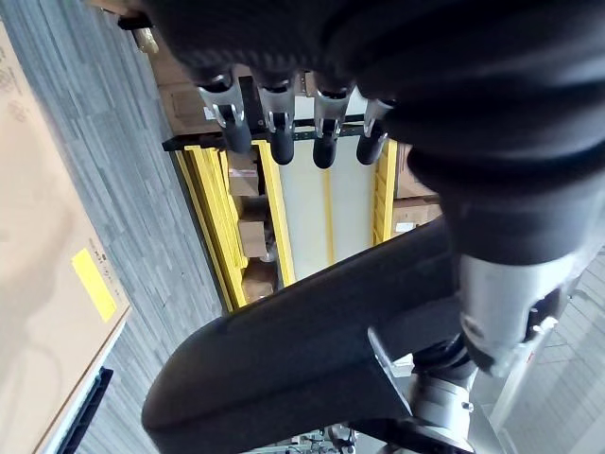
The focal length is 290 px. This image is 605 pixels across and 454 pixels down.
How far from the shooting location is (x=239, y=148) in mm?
168

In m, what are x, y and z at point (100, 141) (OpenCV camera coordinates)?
(-0.781, -0.381, 1.049)

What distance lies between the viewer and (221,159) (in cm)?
157.4

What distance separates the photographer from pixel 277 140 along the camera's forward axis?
163 mm

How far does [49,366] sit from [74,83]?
1.04 metres

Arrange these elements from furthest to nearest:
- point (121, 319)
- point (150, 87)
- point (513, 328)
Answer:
1. point (150, 87)
2. point (121, 319)
3. point (513, 328)

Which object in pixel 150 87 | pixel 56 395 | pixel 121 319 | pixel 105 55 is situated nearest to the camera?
pixel 56 395

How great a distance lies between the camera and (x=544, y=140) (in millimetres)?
43

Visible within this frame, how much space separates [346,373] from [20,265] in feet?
1.22

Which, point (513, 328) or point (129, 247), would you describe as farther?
point (129, 247)

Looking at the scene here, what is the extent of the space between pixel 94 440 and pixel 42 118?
1.10 meters

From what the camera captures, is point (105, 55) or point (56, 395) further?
point (105, 55)

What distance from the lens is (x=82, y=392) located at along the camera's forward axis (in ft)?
1.20

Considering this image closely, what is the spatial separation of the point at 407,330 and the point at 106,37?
1.52m

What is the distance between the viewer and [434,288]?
118 millimetres

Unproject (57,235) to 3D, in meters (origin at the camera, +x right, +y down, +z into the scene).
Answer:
(-0.316, -0.010, 0.350)

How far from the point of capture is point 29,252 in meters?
0.31

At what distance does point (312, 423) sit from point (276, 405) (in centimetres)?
2.1

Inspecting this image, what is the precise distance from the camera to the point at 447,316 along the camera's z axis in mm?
119

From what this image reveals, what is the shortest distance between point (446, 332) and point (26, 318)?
1.328 feet

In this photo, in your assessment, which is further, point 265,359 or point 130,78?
point 130,78

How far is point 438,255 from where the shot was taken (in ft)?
0.40

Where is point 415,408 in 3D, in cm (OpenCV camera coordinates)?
(7.2, 11.3, 19.8)
